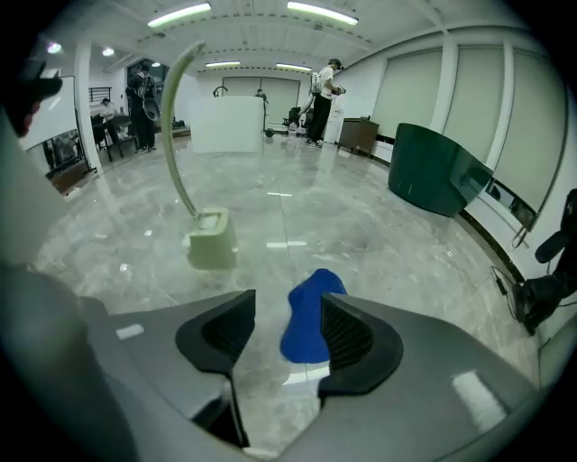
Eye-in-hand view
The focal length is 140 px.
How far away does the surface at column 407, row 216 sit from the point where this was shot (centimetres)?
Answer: 62.7 cm
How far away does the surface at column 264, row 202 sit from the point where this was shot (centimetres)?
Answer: 53.4 cm
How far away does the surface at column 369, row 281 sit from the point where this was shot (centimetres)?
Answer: 30.1 cm
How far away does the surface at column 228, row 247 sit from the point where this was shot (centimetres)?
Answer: 26.2 cm
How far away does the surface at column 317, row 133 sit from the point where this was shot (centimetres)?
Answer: 222.9 cm
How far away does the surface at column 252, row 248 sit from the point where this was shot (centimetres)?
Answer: 34.8 cm
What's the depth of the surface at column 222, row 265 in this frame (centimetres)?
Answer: 27.4 cm
